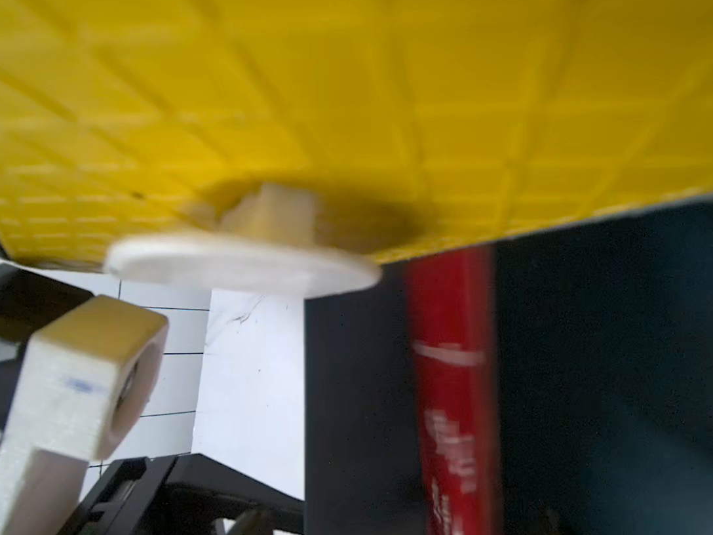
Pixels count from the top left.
Is distance camera to the surface at (107, 332) smaller than 8 cm? Return a boolean.
False

Is distance camera to the surface at (596, 416) smaller than 8 cm? Return a boolean.
False

Is distance camera to the surface at (355, 474) smaller than 9 cm? Return a boolean.
False

Is distance camera to the surface at (45, 351) smaller than 24 cm? Return a boolean.
True

Is distance camera to the surface at (688, 523) smaller than 20 cm? Return a boolean.
True

